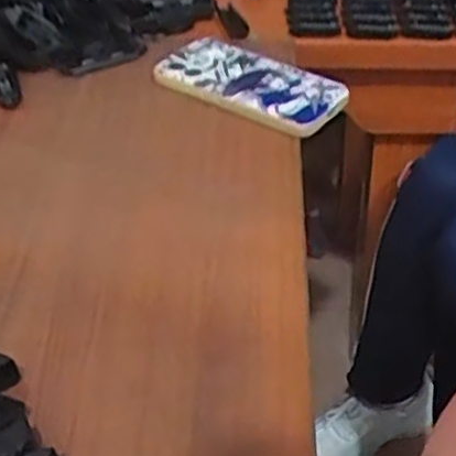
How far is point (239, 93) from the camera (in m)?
0.640
